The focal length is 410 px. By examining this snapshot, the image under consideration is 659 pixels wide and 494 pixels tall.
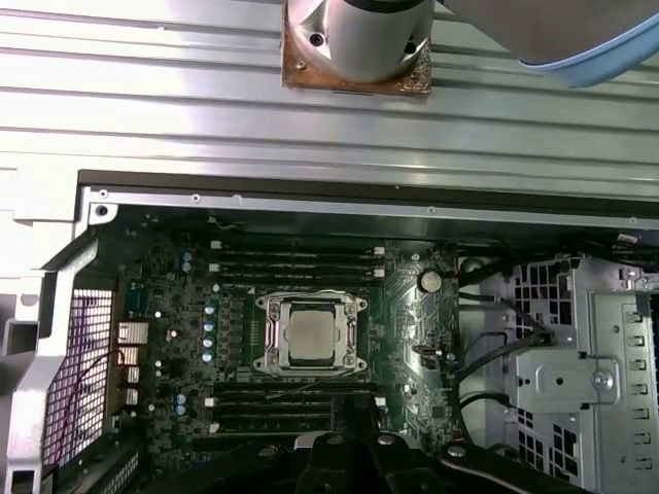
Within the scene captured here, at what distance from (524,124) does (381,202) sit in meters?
0.306

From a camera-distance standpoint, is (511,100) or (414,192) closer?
(414,192)

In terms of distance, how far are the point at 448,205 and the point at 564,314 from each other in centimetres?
17.6

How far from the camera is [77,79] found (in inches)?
15.85

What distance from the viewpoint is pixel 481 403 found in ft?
1.330

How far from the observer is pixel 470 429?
40.1cm

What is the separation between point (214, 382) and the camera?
36.2 cm

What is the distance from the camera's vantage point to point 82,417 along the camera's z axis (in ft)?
0.905

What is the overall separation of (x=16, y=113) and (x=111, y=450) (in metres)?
0.322

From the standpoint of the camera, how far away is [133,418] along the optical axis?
0.346 metres

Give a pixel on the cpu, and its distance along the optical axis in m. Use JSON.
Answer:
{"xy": [314, 336], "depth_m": 0.371}

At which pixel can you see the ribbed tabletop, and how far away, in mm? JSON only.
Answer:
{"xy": [206, 93], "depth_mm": 416}

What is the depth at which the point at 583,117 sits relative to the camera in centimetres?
46.5

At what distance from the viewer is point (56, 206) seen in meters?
0.220

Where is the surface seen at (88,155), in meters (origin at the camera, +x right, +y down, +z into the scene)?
(-0.233, -0.094, 0.393)

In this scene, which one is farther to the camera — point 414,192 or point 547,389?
point 547,389

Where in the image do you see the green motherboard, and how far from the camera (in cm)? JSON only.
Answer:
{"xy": [413, 309], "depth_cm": 39.3}

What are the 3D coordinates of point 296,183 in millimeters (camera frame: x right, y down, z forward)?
(-19, -40, 238)

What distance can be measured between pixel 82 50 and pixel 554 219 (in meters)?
0.457

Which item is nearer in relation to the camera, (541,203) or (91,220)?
(91,220)
